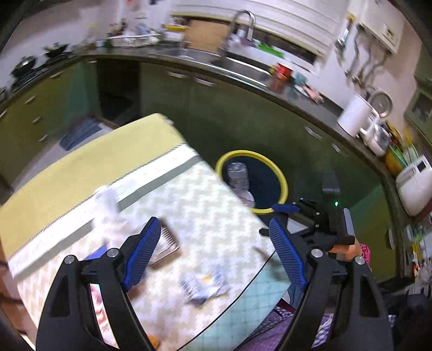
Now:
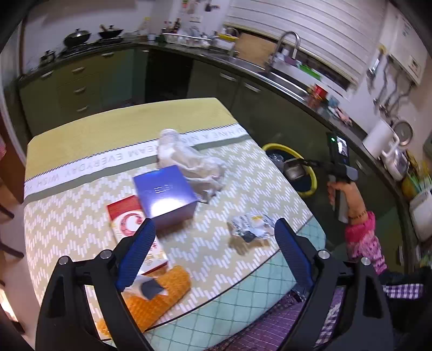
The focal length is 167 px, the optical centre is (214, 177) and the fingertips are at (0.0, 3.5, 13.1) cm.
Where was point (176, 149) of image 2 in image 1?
[107, 216]
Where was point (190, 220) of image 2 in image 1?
[143, 286]
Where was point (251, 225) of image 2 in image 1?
[201, 286]
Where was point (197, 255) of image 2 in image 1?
[158, 316]
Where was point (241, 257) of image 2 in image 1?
[199, 311]
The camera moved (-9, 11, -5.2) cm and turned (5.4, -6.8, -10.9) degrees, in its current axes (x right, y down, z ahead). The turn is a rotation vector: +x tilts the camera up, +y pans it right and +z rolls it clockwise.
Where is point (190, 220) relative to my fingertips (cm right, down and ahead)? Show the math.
Match in image 1: (143, 286)
Lens distortion: too large to triangulate
Estimated depth ≈ 26.9 cm
Right of the camera ≈ -4.1 cm
Down from the camera ≈ 7.3 cm
Offset = (right, down, depth) − fingertips = (-4.1, 7.3, 26.9) − (0.0, 3.5, 13.1) = (-4.1, 3.8, 13.8) cm
Between the fingers? no
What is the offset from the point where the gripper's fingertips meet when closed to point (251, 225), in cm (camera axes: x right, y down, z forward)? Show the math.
Match in image 1: (201, 286)
Lens distortion: too large to triangulate
Estimated depth ≈ 25.0 cm
Right of the camera ≈ 5.8 cm
Down from the camera ≈ 7.6 cm
Offset = (right, down, depth) − fingertips = (5.8, 7.6, 25.0) − (0.0, 3.5, 13.1) = (5.8, 4.1, 11.9) cm
Between the fingers? no
